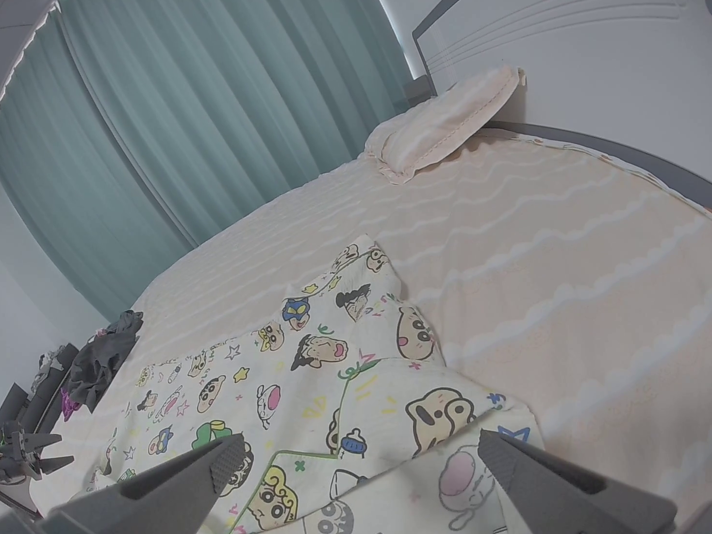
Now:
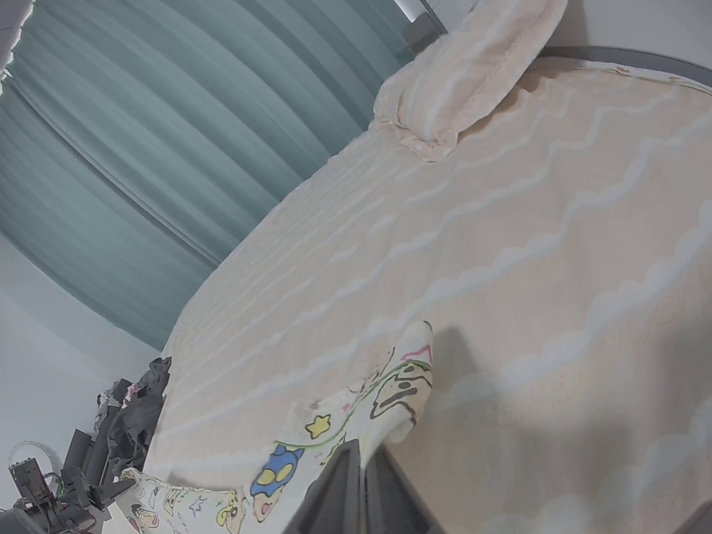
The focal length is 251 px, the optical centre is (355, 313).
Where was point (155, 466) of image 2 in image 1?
[124, 383]
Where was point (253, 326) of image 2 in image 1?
[249, 270]
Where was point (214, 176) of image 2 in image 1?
[214, 165]
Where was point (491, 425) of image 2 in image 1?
[400, 274]
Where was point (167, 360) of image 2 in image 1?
[138, 313]
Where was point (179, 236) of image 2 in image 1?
[165, 211]
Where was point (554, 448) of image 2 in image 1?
[426, 277]
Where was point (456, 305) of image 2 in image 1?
[391, 241]
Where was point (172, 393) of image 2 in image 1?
[148, 332]
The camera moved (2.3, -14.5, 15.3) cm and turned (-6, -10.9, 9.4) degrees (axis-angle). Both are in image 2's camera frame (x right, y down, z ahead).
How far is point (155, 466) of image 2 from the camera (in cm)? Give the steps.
In image 1: (124, 383)
Lens distortion: too large to triangulate
Depth: about 40.8 cm
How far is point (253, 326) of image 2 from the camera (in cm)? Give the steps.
In image 1: (249, 270)
Lens distortion: small
With the camera's turn undone = (249, 270) rotated by (6, 10.9, -9.4) degrees = (293, 259)
Parallax in y = 259 - 326 = -67 px
Pixels from centre = 259 - 313 = -54 px
Depth = (focal length * move down - pixels from centre * move ahead) / parallax = (251 * (-14.5) - (-54) * 15.3) / (-67) = (-3639.5 - (-826.2)) / (-67) = -2813.3 / (-67) = 42.0 cm
